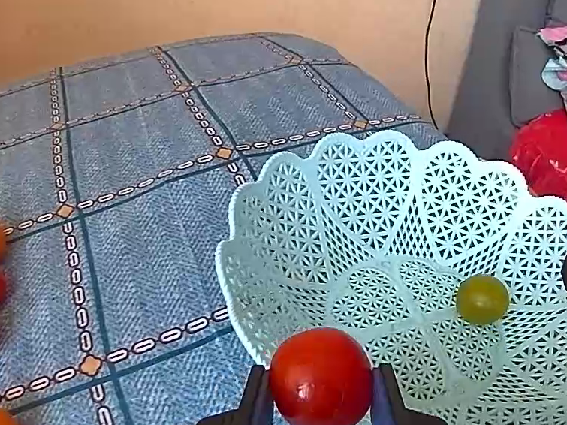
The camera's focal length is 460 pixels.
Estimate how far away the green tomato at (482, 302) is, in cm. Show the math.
Actual size ≈ 2.8 cm
Edges: (482, 275), (482, 325)
Apparent size = 325 − 275 = 50 px
Depth = focal length × actual size ÷ apparent size = 460 × 2.8 ÷ 50 = 25.8 cm
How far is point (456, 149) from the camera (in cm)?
28.6
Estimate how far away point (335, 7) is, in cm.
115.9
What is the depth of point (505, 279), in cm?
27.3
